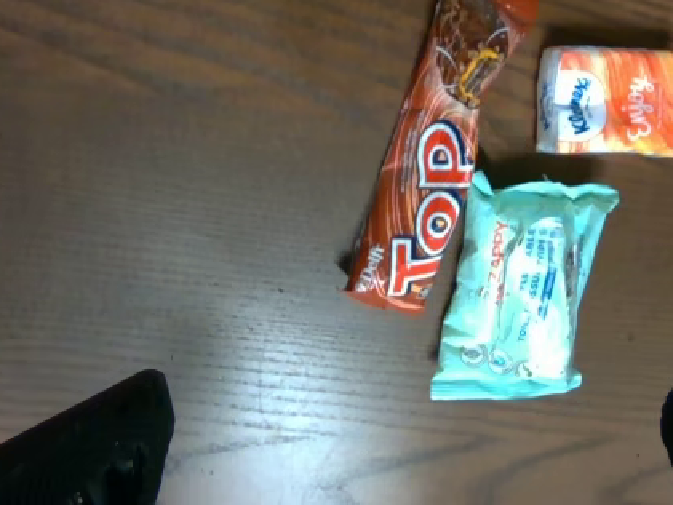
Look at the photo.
To center the snack packet located at x=483, y=18 on the tool axis, the gripper moves 3.2 cm to the right and 5.0 cm up.
The teal packet located at x=533, y=222 is located 17.3 cm from the end effector's fingertips.
The along-axis distance from the fingertips to the snack packet located at x=483, y=18 works out to 18.1 cm.
